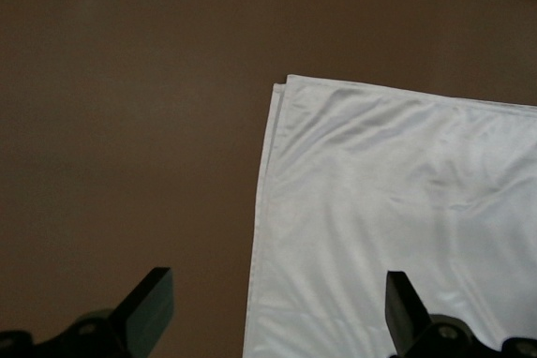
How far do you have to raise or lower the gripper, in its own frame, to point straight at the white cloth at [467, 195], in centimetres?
You'd move 3.2 cm down.

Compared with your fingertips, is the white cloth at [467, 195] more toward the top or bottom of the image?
The white cloth at [467, 195] is nearer the top of the image than the fingertips.

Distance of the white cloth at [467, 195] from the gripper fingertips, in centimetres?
About 42.5 cm from the white cloth.

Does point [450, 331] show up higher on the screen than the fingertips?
No.

